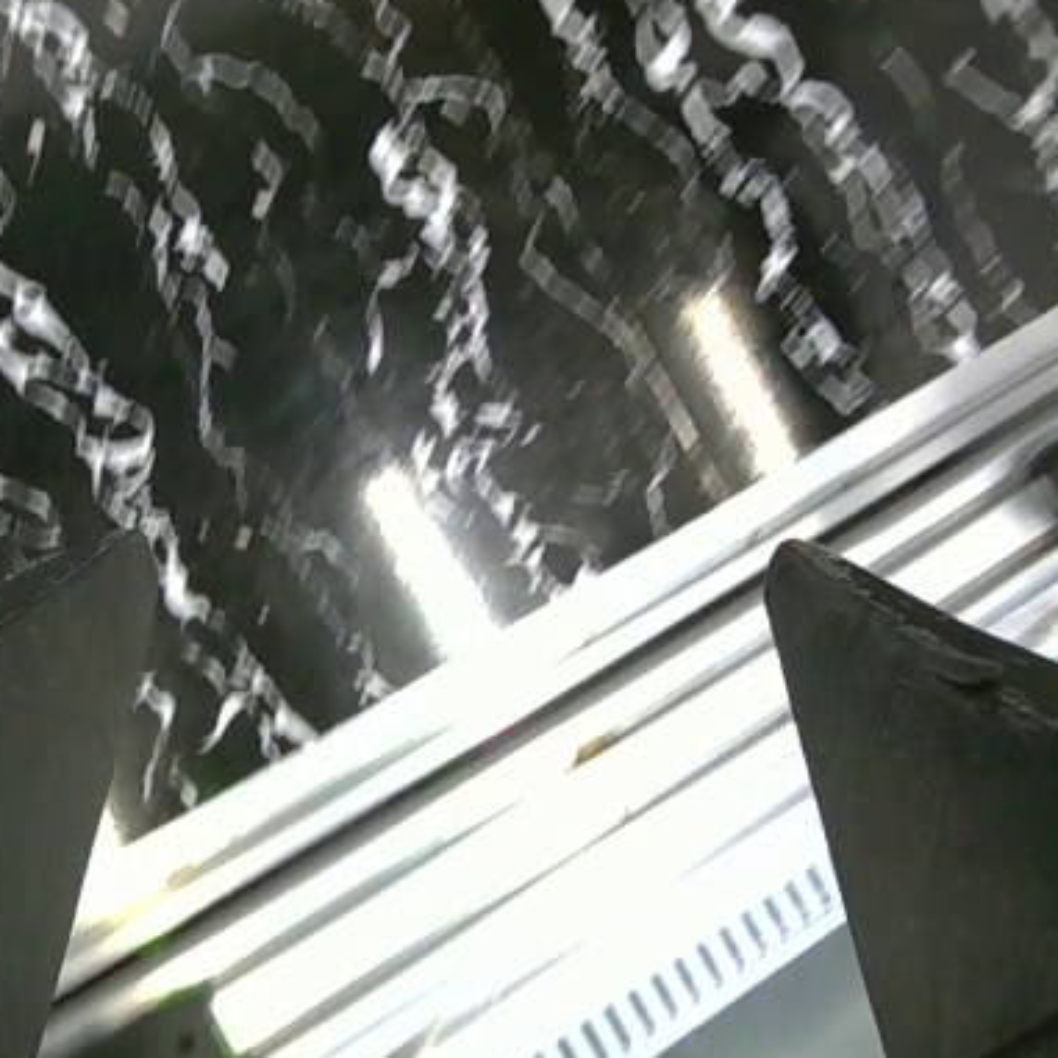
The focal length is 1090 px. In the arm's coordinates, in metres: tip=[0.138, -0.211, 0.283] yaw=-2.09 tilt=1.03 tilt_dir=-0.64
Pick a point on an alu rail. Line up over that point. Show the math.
Alu rail: pixel (237, 840)
Where the gripper would land: (325, 590)
Error right in the image ≈ -0.030 m
Error up in the image ≈ -0.093 m
Image right, in the arm's axes = (cos(yaw), sin(yaw)) = (cos(-2.09), sin(-2.09)) = (-0.496, -0.868)
Image up, in the arm's axes = (-sin(yaw), cos(yaw)) = (0.868, -0.496)
Move = error right × image right + error up × image up = -0.030 × (-0.496, -0.868) + (-0.093) × (0.868, -0.496) = (-0.066, 0.072) m
Target = tip + move = (0.138, -0.211) + (-0.066, 0.072) = (0.072, -0.139) m
Length of the move = √((-0.066)² + 0.072²) = 0.098 m
Already lined up (within 0.02 m)? 0.098 ≥ 0.02, so no
